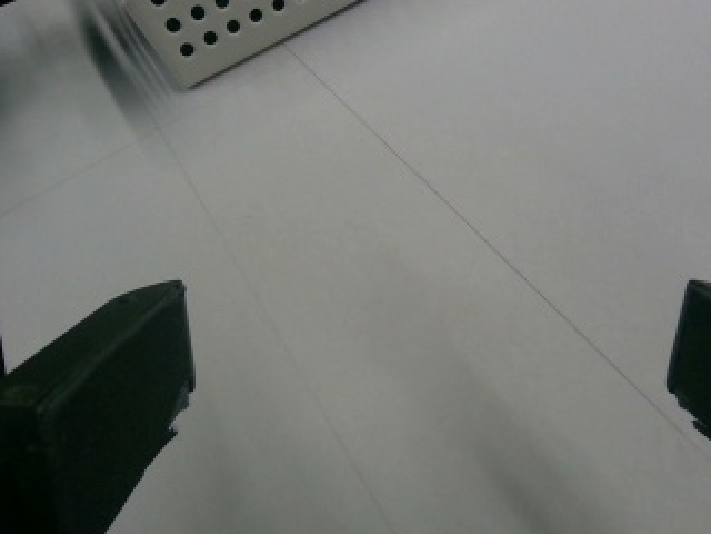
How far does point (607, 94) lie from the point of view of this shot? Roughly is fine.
Approx. 9 in.
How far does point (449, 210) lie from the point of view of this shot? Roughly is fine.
Approx. 8 in.
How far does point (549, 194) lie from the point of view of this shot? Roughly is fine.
Approx. 8 in.
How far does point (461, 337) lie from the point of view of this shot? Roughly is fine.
Approx. 7 in.
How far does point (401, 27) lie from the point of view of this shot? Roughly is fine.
Approx. 11 in.
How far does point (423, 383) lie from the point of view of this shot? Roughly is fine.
Approx. 7 in.
